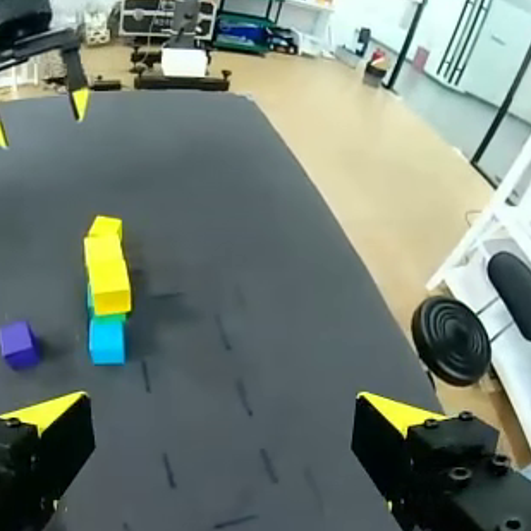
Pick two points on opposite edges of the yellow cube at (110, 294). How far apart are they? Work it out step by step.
Real size ≈ 4.3 cm
Edges: (106, 259), (113, 314)
Size in pixels = √((113 - 106)² + (314 - 259)²) = 55 px
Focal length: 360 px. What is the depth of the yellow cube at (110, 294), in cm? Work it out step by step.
Depth = focal length × real size / size in pixels = 360 × 4.3 / 55 = 28.1 cm
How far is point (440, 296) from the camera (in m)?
1.023
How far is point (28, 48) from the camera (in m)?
0.279
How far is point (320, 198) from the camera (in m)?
0.545
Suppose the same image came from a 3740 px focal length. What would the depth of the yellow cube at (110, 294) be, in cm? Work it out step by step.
Depth = focal length × real size / size in pixels = 3740 × 4.3 / 55 = 292.4 cm
